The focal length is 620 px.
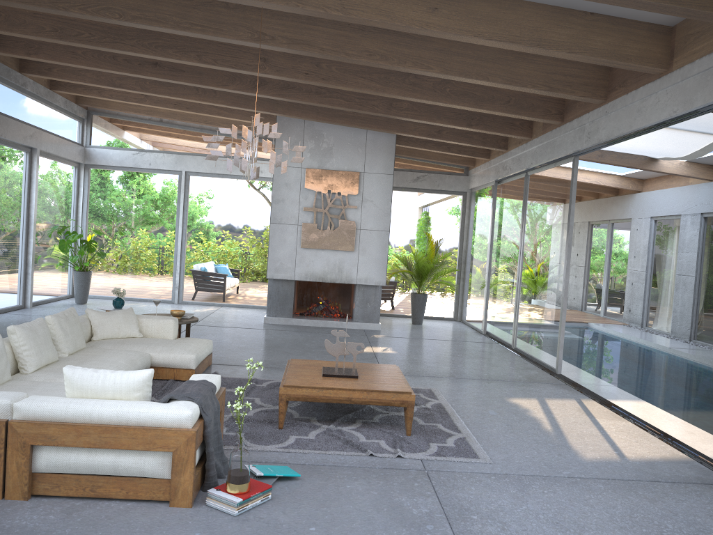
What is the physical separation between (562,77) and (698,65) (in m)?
1.70

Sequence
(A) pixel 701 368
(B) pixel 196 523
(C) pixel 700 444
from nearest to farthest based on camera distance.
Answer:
(B) pixel 196 523, (C) pixel 700 444, (A) pixel 701 368

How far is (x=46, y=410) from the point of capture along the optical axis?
327 centimetres

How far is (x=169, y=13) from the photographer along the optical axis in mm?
6227

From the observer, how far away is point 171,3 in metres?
6.23

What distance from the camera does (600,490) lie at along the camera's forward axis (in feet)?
13.0

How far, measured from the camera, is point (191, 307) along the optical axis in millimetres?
12054

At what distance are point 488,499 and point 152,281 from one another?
401 inches

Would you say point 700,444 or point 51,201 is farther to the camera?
point 51,201

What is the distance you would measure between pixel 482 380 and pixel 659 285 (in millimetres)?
8043

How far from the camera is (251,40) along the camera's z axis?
6.28m

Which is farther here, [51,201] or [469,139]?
[51,201]

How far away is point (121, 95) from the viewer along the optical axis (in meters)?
10.7

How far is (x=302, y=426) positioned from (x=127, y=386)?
68.0 inches

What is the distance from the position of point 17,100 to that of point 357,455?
8.60 metres

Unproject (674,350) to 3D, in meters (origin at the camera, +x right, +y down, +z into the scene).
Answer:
(5.51, 1.43, 10.71)

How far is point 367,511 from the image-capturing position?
3.41 meters

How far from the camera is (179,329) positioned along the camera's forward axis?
23.2ft

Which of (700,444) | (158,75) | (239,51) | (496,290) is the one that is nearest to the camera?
(700,444)

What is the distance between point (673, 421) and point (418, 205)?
25.1 ft

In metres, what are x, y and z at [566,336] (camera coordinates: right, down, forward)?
(4.11, 1.34, 12.09)

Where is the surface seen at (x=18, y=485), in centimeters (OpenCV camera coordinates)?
(-178, 115, 325)

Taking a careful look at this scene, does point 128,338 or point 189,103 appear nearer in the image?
point 128,338
